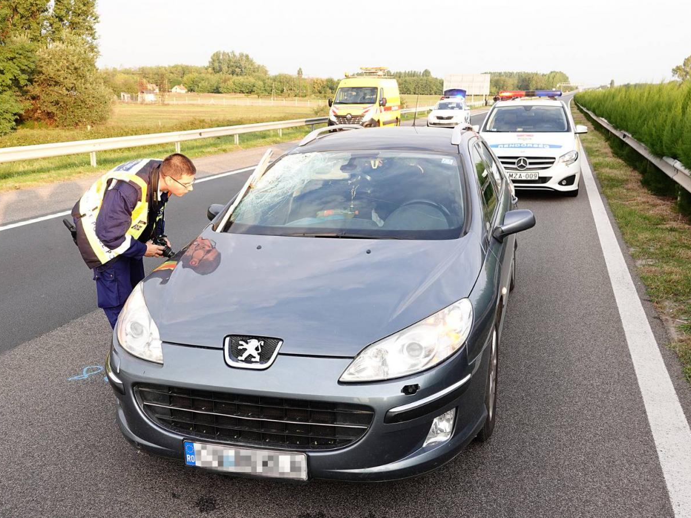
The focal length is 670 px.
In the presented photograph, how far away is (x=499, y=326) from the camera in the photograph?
3.68 meters

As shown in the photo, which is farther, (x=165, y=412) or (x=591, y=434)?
(x=591, y=434)

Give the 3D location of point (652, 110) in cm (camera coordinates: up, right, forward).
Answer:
(308, 633, 1388)

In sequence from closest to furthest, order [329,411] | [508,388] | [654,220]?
[329,411], [508,388], [654,220]

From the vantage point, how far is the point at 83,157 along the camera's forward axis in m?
19.3

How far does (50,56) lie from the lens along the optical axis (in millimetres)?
43575

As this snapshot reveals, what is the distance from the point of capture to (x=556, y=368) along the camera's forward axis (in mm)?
4309

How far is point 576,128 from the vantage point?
40.8 feet

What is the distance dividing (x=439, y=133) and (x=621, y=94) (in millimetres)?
20027

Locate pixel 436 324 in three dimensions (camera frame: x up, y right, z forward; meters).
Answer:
(-0.28, 0.39, 2.86)

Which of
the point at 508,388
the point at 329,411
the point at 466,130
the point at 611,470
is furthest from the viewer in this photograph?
the point at 466,130

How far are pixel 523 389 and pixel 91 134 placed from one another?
109 ft

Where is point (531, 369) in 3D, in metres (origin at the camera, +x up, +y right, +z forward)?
(-0.71, 1.19, 4.29)

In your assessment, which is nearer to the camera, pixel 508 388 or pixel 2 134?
pixel 508 388

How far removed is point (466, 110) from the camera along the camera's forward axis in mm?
39725

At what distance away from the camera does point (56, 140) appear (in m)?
30.0

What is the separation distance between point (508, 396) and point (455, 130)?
2285mm

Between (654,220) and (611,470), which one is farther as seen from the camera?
(654,220)

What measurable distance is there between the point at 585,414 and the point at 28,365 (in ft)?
11.4

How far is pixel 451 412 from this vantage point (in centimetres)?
282

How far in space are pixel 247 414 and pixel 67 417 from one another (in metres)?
1.51

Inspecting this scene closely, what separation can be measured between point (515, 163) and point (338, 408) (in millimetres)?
9370

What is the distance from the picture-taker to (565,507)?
283 centimetres
